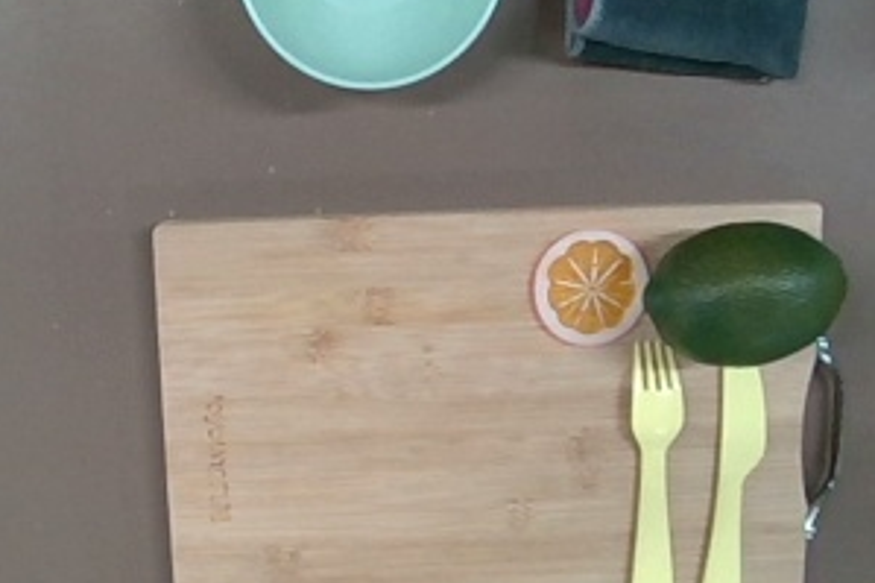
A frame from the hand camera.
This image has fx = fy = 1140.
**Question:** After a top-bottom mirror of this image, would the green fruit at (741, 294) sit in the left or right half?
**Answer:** Right

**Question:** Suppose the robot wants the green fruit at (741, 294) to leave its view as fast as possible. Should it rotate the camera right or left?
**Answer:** Left

